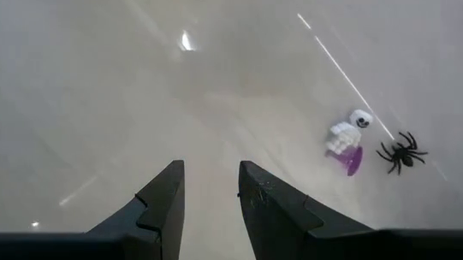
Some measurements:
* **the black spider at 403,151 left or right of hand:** right
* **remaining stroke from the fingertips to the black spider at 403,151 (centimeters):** 8.6
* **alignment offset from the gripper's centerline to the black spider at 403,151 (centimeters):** right 14.4, down 3.0
